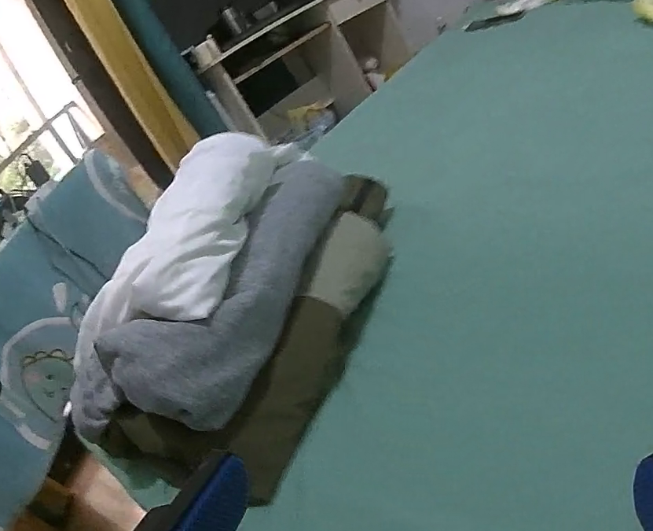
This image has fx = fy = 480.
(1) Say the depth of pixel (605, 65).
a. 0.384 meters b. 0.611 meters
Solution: b. 0.611 meters
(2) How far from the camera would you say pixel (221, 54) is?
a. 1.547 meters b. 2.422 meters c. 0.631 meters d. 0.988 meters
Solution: a. 1.547 meters
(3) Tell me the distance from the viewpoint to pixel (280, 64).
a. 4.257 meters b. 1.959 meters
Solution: b. 1.959 meters
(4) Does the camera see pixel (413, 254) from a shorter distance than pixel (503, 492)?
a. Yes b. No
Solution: b. No
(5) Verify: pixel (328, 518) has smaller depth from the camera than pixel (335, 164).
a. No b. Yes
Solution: b. Yes
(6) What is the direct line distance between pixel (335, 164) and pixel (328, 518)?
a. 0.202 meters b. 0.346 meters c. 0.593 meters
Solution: c. 0.593 meters
